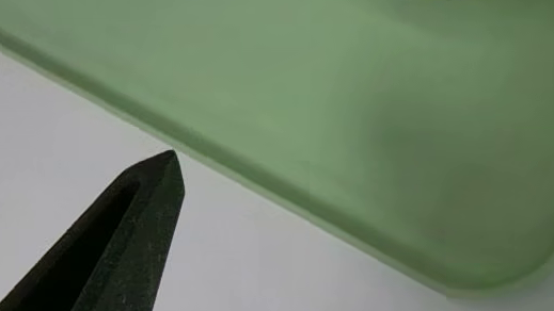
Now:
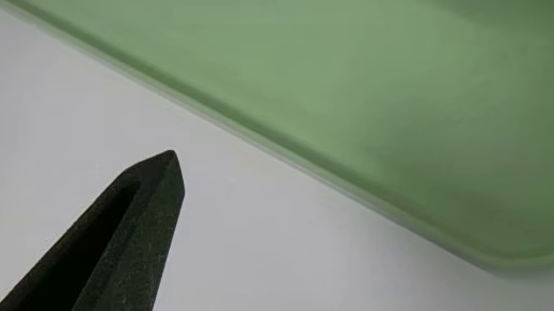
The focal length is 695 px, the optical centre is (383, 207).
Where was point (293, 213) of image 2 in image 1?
[251, 238]
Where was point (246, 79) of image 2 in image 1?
[197, 97]
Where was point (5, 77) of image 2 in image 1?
out of view
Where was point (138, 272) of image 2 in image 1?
on the gripper
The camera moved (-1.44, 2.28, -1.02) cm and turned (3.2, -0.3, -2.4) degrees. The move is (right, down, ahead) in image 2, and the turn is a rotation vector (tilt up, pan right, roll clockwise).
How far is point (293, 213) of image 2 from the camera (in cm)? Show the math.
Match in image 1: (251, 238)
Lens distortion: small
Without the rotation = (251, 238) rotated by (-3.2, 0.3, 2.4) degrees = (252, 271)
Parallax in y = 271 - 213 = 58 px
Pixels from centre = 271 - 207 = 64 px
Depth = (focal length × move down - pixels from centre × move ahead) / parallax = (695 × 2.28 - 64 × (-1.02)) / 58 = (1584.6 - (-65.28)) / 58 = 1649.88 / 58 = 28.4 cm
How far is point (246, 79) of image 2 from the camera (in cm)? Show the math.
Match in image 1: (197, 97)
Lens distortion: small
Without the rotation = (197, 97) rotated by (-3.2, 0.3, 2.4) degrees = (206, 129)
Parallax in y = 129 - 79 = 50 px
Pixels from centre = 129 - 207 = -78 px
Depth = (focal length × move down - pixels from centre × move ahead) / parallax = (695 × 2.28 - (-78) × (-1.02)) / 50 = (1584.6 - 79.56) / 50 = 1505.04 / 50 = 30.1 cm
